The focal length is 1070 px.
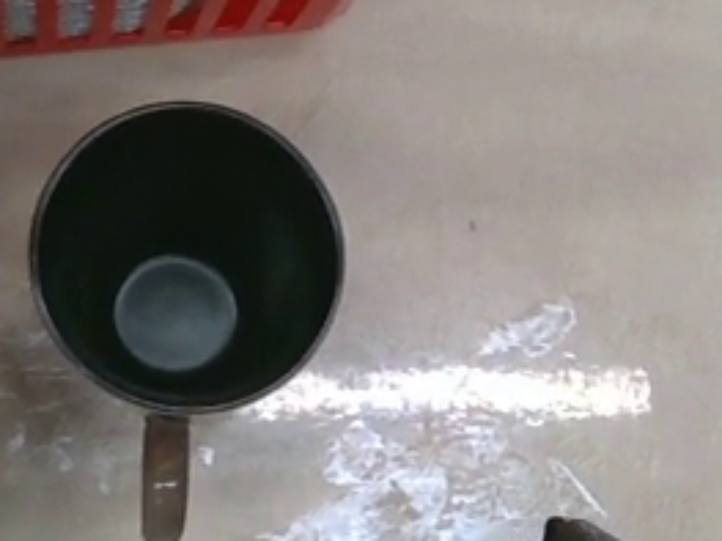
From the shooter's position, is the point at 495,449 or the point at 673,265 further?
the point at 673,265

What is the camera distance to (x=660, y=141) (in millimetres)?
351

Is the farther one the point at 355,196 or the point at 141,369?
the point at 355,196

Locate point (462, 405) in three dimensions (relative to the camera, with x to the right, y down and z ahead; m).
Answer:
(0.030, 0.041, 0.321)

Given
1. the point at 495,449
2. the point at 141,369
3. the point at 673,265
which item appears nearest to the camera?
the point at 141,369

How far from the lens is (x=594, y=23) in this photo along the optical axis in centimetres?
35.5

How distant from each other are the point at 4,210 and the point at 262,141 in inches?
4.17

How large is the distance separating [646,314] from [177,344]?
0.478 ft

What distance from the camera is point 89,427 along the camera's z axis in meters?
0.297

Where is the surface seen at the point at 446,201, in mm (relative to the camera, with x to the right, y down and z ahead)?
(25, -20, 333)

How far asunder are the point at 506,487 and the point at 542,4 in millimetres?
153

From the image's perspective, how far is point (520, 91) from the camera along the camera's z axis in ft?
1.131

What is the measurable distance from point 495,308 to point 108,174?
134 mm

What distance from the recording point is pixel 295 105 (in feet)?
1.078

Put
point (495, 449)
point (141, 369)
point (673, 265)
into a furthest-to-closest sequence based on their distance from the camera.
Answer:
point (673, 265) → point (495, 449) → point (141, 369)

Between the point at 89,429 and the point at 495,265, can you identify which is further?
the point at 495,265

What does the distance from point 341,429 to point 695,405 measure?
0.368 feet

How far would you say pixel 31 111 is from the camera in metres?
0.311

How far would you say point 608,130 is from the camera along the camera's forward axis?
0.348 meters

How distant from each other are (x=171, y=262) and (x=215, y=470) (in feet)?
0.200

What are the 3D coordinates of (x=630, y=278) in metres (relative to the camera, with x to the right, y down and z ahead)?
(0.083, 0.003, 0.340)

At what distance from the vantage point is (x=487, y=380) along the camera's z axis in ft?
1.063

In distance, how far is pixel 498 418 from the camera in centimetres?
32.3
